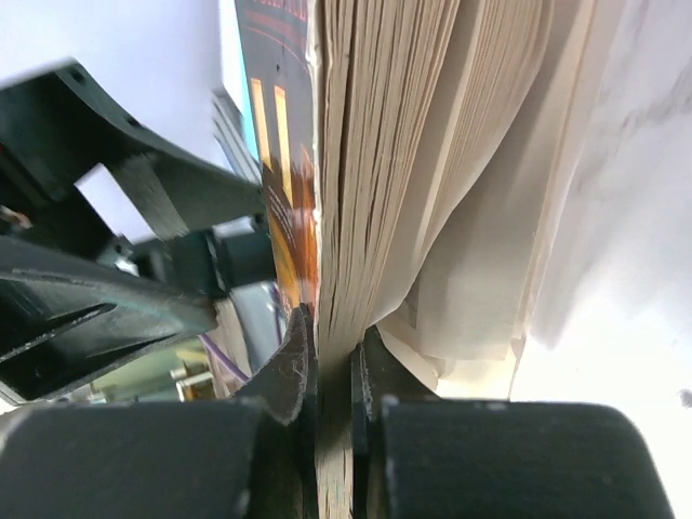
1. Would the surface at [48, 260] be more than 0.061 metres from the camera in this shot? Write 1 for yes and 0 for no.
1
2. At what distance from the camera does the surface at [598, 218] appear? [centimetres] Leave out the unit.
15.1
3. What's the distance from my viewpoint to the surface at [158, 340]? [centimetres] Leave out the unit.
16.4
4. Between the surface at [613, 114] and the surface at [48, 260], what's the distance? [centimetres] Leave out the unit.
19.7
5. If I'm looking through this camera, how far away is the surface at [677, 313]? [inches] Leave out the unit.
5.3
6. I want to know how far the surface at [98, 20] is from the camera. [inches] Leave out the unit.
20.4
